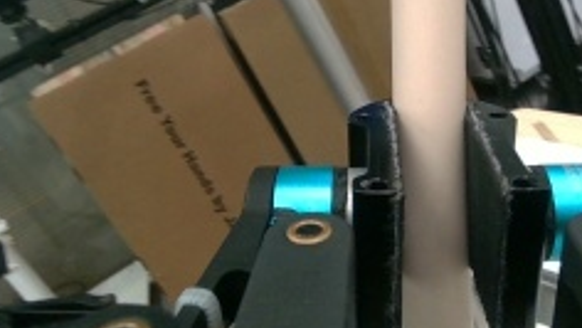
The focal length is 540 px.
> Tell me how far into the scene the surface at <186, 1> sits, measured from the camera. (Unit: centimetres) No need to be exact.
The camera is 201 cm from the surface at <186, 1>.
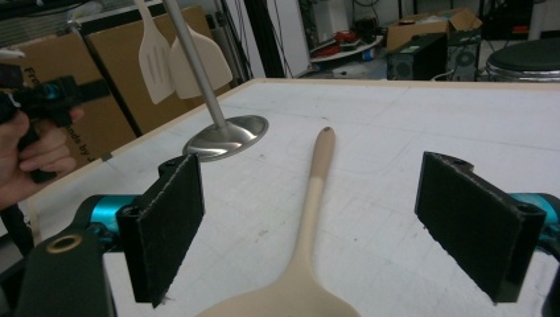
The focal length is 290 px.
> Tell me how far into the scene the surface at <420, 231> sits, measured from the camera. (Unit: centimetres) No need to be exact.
The camera is 22 cm from the surface at <420, 231>.
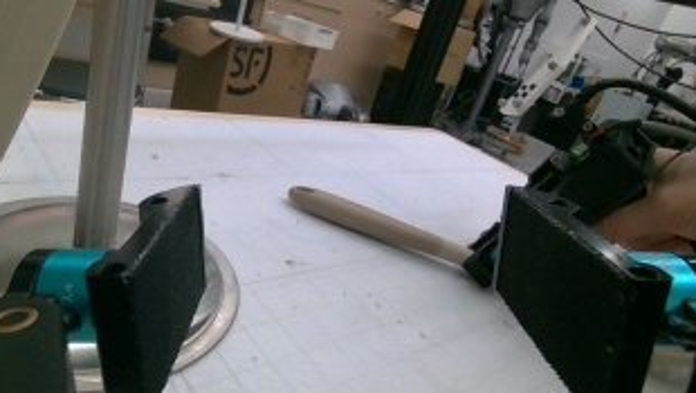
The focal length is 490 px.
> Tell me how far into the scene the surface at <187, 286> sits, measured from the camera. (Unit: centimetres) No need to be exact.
The camera is 9 cm from the surface at <187, 286>.
